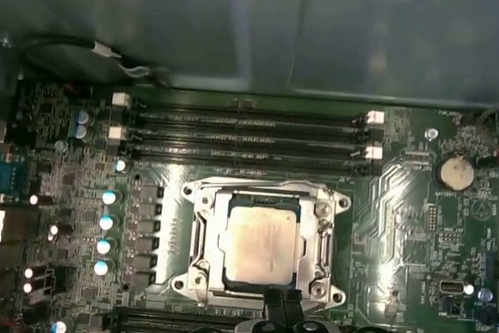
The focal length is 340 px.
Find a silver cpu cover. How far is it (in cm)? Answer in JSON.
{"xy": [263, 233], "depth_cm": 19.7}
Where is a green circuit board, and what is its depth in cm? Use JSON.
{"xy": [412, 234], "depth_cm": 20.4}
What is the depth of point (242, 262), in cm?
19.6
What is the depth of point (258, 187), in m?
0.20
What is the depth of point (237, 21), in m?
0.14
